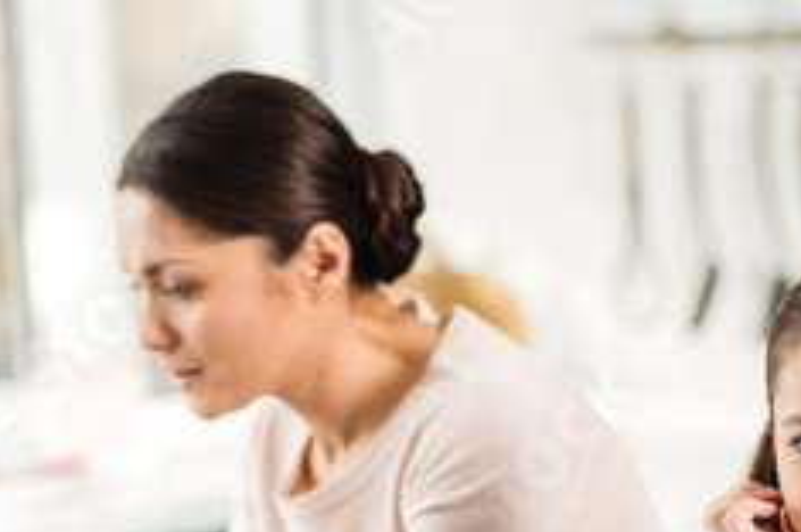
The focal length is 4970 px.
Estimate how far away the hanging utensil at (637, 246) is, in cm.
548.1
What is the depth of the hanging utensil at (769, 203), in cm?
521.2
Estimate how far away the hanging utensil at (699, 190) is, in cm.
534.5
